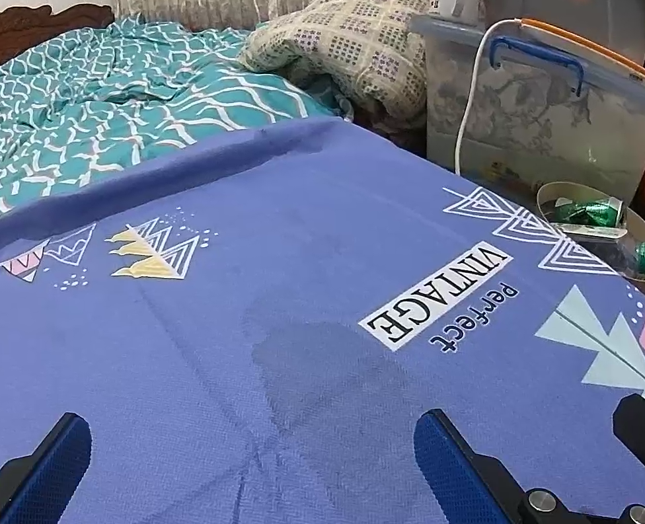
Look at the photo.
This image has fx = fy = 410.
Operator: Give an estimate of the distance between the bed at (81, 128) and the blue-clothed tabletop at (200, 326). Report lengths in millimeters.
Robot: 800
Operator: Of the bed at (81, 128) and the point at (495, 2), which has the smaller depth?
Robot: point at (495, 2)
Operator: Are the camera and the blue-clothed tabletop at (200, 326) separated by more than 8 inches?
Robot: yep
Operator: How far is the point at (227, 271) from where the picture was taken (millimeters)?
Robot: 348
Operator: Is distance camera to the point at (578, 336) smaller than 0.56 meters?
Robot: yep
